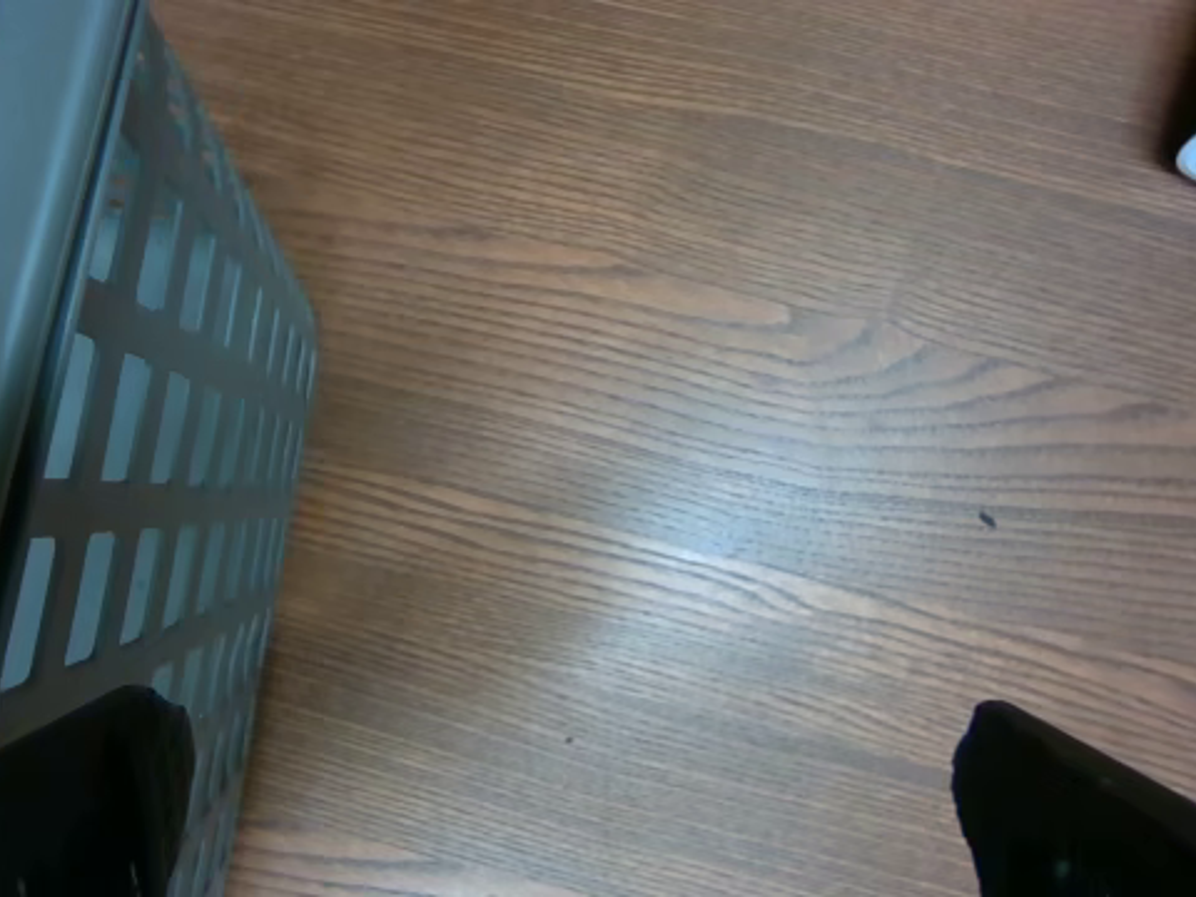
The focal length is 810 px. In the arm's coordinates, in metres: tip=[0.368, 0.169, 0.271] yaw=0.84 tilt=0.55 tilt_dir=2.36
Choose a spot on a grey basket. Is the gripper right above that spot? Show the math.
Grey basket: pixel (41, 320)
Spot straight below the gripper: (544, 584)
Error right in the image ≈ -0.071 m
Error up in the image ≈ 0.052 m
Image right, in the arm's axes = (cos(yaw), sin(yaw)) = (cos(0.84), sin(0.84)) = (0.667, 0.745)
Image up, in the arm's axes = (-sin(yaw), cos(yaw)) = (-0.745, 0.667)
Move = error right * image right + error up * image up = -0.071 * (0.667, 0.745) + 0.052 * (-0.745, 0.667) = (-0.086, -0.018) m
Target = tip + move = (0.368, 0.169) + (-0.086, -0.018) = (0.282, 0.151) m
Length of the move = sqrt((-0.086)^2 + (-0.018)^2) = 0.088 m
Lined up (within 0.02 m)? 0.088 >= 0.02, so no
